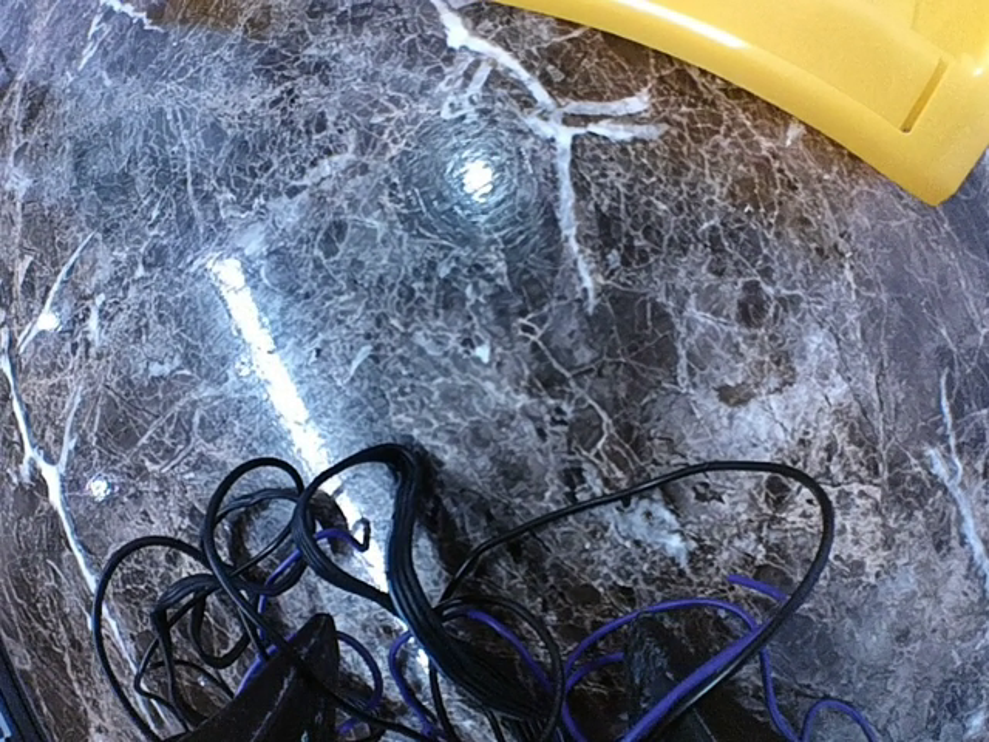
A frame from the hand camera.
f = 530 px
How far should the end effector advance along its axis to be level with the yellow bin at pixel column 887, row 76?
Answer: 2.1 centimeters
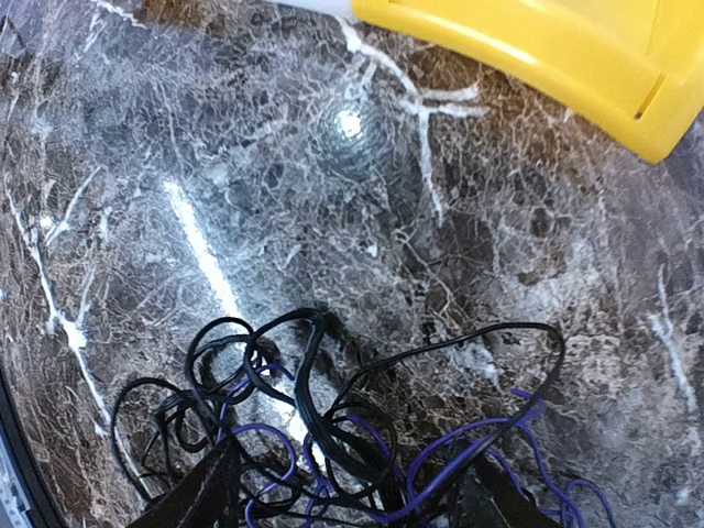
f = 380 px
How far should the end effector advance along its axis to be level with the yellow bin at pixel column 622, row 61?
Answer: 3.4 centimeters
